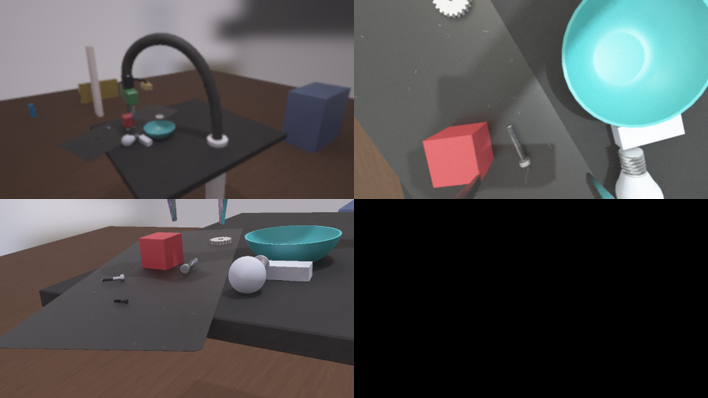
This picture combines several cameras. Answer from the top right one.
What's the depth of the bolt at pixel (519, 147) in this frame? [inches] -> About 8.3 inches.
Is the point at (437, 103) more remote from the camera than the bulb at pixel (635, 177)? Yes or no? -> Yes.
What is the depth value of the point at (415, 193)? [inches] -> About 9.3 inches.
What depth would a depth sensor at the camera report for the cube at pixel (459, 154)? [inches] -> About 6.7 inches.
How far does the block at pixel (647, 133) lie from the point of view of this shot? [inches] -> About 7.5 inches.
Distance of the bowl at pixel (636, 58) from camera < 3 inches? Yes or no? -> No.
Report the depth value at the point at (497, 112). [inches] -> About 8.5 inches.
